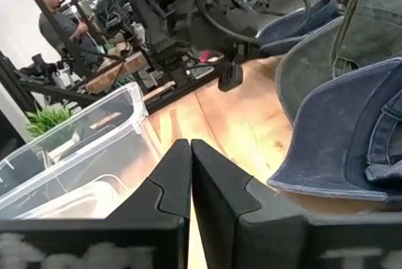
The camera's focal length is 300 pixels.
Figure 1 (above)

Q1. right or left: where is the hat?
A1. Right.

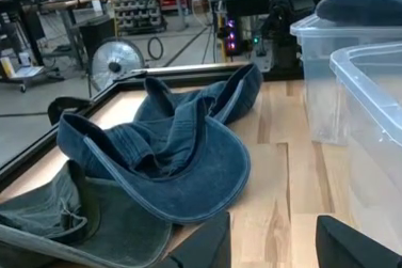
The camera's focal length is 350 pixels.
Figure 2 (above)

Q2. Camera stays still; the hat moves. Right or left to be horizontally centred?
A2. Right.

